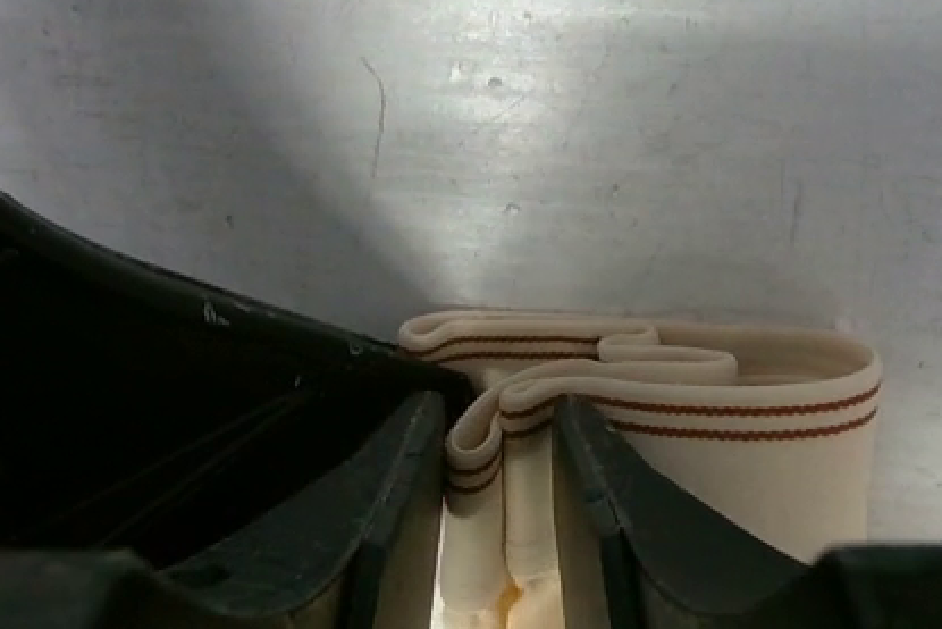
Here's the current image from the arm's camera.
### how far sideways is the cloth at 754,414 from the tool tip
Right 42 millimeters.

